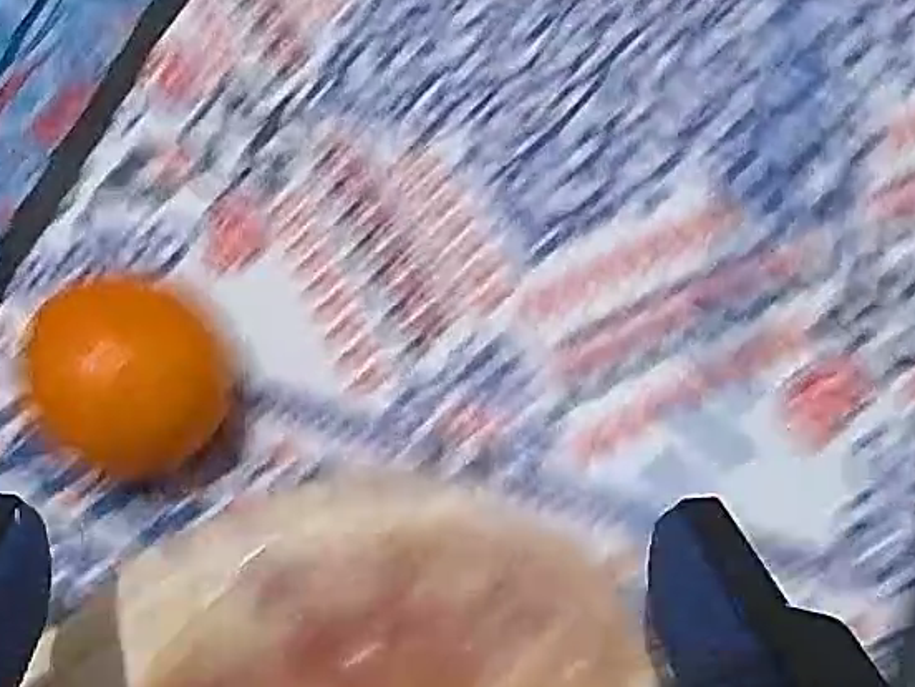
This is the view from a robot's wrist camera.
### Planning a pinch grasp on the orange at x=128, y=372: how wide is it (inches)? Leave out the unit.
1.2

